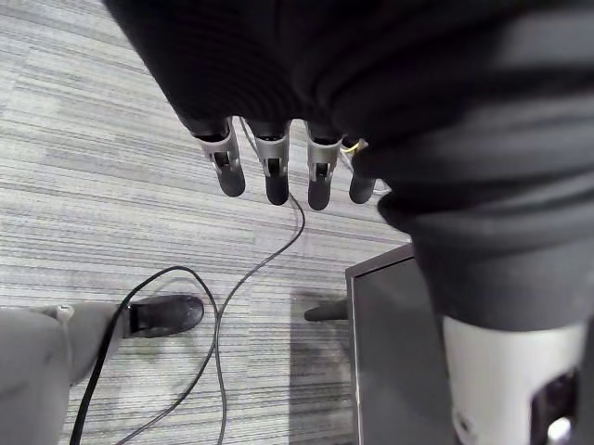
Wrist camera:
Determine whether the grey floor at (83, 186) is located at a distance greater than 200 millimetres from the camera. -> yes
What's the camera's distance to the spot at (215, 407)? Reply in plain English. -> 479 millimetres.
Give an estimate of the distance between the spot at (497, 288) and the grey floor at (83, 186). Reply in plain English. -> Looks like 640 millimetres.
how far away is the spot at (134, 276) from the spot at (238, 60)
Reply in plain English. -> About 528 millimetres apart.
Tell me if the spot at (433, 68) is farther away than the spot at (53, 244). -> no
